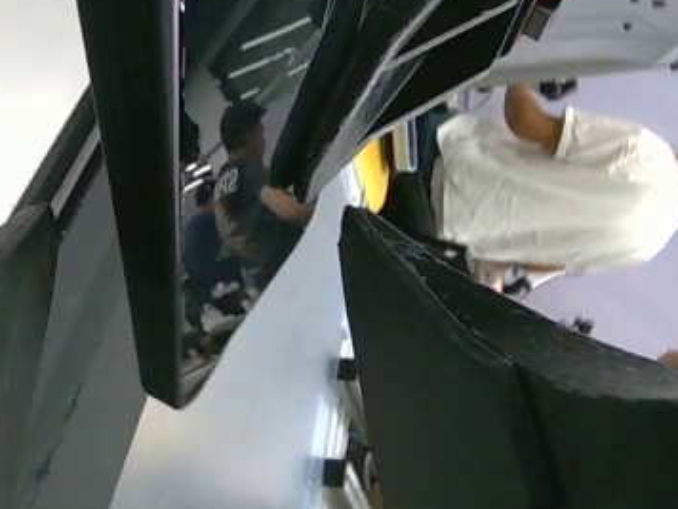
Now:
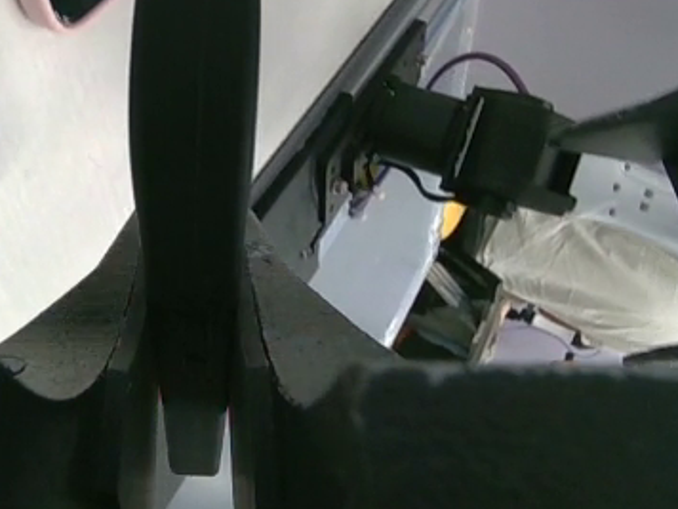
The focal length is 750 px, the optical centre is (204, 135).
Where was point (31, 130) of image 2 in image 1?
out of view
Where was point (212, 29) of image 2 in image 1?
moved
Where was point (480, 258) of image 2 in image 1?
[442, 234]
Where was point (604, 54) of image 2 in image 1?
out of view
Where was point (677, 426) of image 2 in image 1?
on the gripper
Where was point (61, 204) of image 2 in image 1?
out of view
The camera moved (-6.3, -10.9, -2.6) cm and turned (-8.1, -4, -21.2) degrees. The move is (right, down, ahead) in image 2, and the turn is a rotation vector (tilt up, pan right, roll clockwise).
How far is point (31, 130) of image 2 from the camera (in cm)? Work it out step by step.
Match in image 1: out of view, so can't triangulate
Depth ≈ 25.6 cm
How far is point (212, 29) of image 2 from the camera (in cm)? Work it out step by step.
Match in image 1: it moved, so can't triangulate
Depth ≈ 7.1 cm
